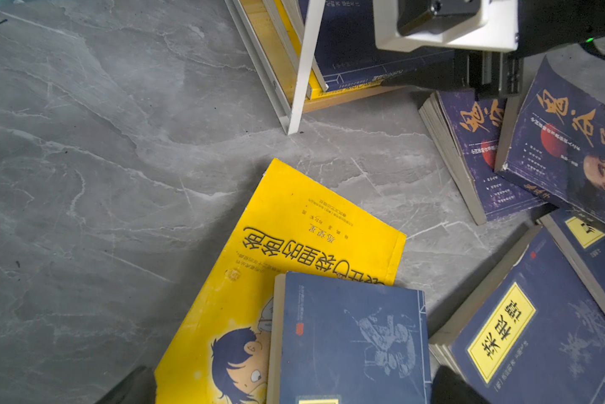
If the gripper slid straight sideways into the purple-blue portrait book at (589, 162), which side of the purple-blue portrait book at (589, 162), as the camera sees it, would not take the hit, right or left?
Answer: right
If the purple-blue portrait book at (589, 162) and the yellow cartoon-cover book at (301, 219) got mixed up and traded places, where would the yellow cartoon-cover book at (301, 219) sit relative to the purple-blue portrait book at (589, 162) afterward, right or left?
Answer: right
